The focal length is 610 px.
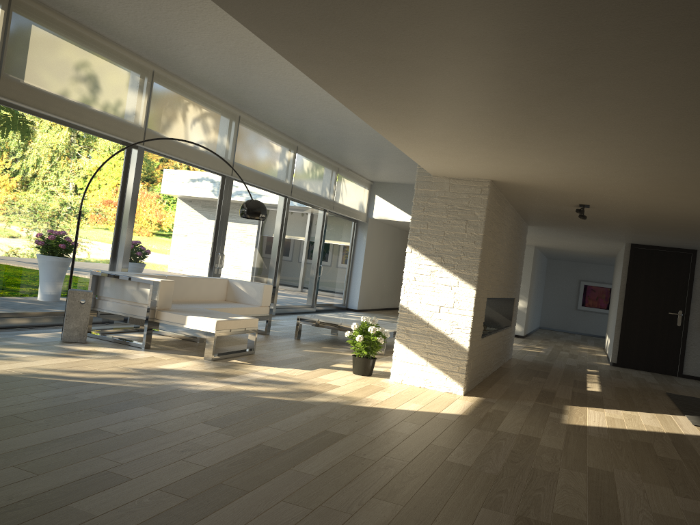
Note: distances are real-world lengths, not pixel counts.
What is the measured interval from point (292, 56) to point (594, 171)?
2.72 metres

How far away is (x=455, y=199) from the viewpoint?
5550 mm

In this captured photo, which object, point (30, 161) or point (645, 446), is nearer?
point (645, 446)

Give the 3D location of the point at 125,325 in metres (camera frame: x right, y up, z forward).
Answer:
(-2.60, -0.82, 7.02)

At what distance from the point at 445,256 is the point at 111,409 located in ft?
10.4

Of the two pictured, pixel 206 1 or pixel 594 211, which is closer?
pixel 206 1

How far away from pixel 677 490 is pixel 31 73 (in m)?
6.03

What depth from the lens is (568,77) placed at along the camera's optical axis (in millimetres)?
2649

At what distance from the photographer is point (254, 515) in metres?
2.37

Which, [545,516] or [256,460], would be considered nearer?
[545,516]

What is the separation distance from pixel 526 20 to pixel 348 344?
20.1 feet

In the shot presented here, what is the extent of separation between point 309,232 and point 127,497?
31.0 feet

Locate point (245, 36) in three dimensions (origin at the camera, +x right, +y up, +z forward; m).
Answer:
(-1.00, 2.07, 5.76)

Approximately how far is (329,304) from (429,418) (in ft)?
29.2

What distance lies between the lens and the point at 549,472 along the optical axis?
343 cm

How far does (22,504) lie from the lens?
2.20m

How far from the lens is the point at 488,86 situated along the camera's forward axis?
9.53 feet

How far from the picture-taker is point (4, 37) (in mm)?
5310

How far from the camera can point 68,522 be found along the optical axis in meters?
2.11

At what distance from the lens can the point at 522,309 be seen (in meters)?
12.7

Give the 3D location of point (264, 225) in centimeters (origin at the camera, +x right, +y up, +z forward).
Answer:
(-140, 47, 992)

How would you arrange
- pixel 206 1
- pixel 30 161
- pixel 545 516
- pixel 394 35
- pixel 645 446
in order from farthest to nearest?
pixel 30 161, pixel 206 1, pixel 645 446, pixel 545 516, pixel 394 35

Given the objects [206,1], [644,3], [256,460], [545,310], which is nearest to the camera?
[644,3]
